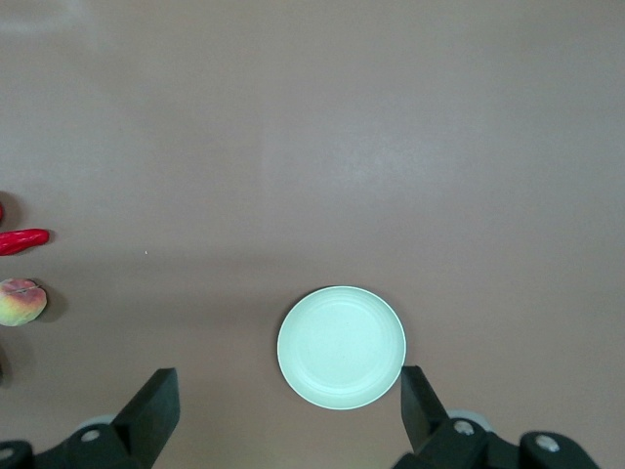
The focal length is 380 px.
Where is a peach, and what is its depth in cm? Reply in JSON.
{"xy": [22, 298], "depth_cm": 62.0}
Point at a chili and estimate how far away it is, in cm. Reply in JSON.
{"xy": [14, 241], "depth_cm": 62.2}
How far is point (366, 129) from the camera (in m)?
0.64
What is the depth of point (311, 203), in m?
0.65
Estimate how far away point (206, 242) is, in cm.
65.6
